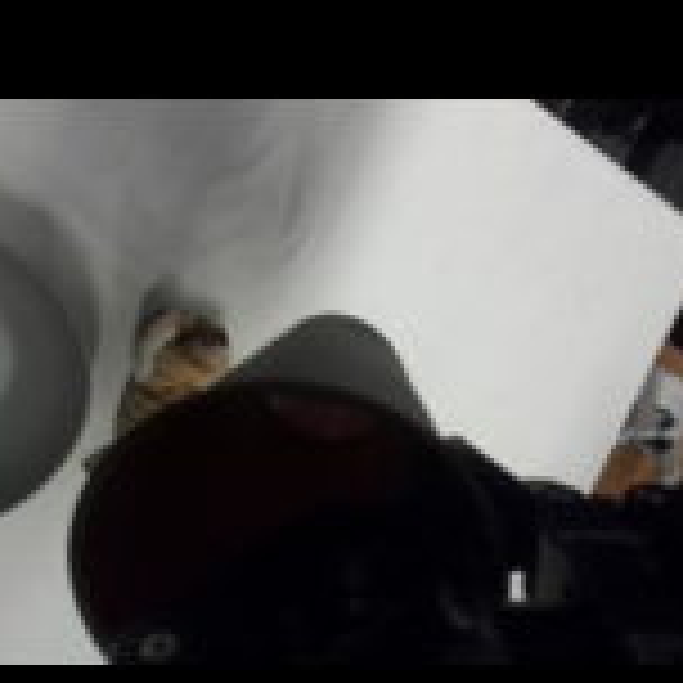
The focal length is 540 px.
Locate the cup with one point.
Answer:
(285, 496)

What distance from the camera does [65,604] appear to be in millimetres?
393

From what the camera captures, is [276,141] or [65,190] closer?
[65,190]

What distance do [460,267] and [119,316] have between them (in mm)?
278

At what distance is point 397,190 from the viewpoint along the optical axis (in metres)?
0.433

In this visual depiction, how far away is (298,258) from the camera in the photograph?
0.411m

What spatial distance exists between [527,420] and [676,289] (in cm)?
23.8

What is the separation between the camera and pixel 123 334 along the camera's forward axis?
0.369 metres

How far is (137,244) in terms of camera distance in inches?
14.22

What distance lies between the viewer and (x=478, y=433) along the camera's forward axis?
0.537 m

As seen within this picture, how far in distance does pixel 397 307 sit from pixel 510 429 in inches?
7.82

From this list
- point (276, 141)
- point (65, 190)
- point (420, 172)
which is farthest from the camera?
point (420, 172)

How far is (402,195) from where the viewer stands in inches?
17.15

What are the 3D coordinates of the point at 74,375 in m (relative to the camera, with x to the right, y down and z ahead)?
(-0.157, 0.020, 0.322)

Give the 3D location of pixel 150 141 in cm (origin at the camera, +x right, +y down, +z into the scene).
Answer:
(-11.8, -12.3, 35.2)

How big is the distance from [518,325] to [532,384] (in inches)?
2.78

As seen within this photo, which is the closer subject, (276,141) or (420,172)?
(276,141)

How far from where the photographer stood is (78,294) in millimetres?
353
